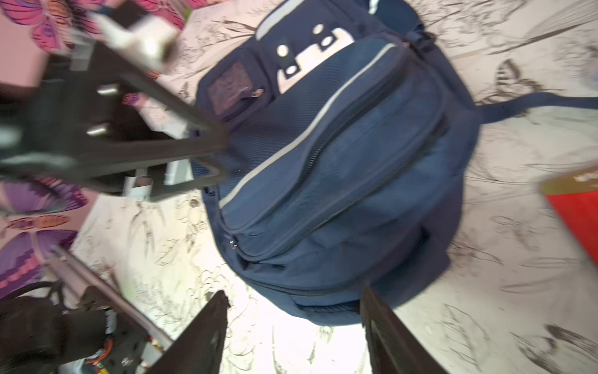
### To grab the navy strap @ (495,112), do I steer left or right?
Right

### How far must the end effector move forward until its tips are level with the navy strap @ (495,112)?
Roughly 19.0cm

